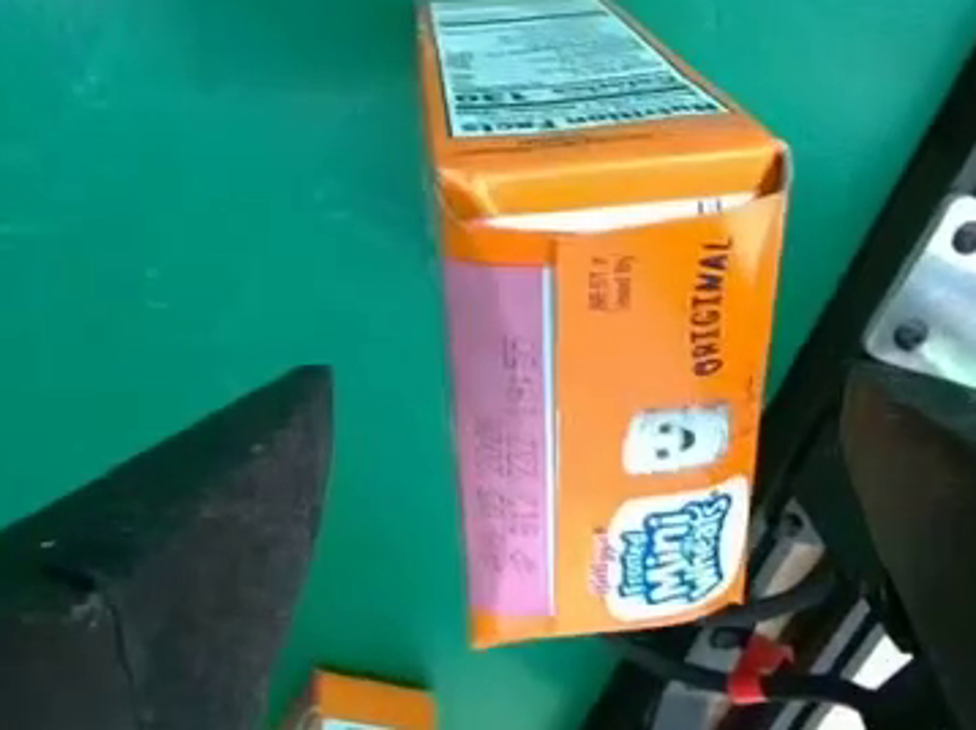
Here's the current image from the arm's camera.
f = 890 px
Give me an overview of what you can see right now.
A box of Kellogg's Frosted Mini Wheats is in the middle of the view, with its printed end facing me. Behind it is a green surface, and part of another orange box shows at the bottom. Dark gripper fingers are at the left and right, with metal parts and cables on the right side.
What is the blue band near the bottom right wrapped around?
A black cable, but the band is red.
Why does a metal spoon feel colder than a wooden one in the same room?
Metal conducts heat away from your hand faster than wood does.
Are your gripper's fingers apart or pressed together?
They are apart, with a wide gap between them.
